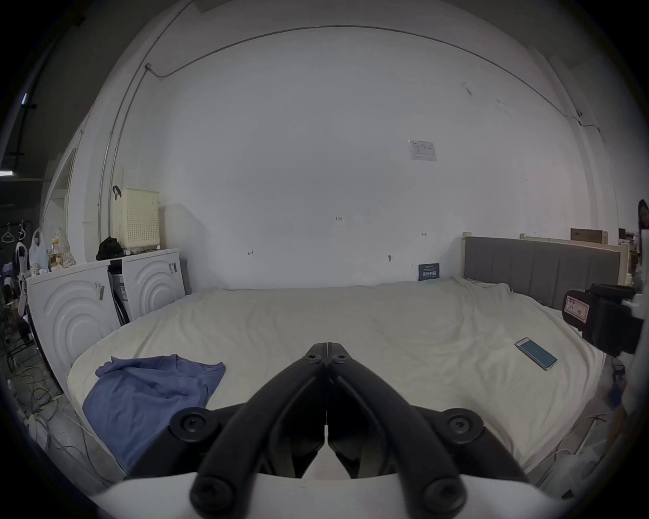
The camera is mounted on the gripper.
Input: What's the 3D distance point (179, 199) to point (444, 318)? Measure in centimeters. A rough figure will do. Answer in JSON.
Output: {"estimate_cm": 199}
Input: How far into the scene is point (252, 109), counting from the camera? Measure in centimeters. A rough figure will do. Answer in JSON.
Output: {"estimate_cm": 117}
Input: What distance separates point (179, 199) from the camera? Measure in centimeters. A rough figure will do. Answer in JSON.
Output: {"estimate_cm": 130}
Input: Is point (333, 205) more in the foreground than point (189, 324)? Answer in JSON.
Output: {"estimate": false}
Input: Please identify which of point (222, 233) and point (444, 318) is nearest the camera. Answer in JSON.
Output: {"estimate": "point (444, 318)"}
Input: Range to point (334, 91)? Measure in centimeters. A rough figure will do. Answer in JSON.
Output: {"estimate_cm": 113}
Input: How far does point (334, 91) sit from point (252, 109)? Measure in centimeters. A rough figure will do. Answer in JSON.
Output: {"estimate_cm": 67}
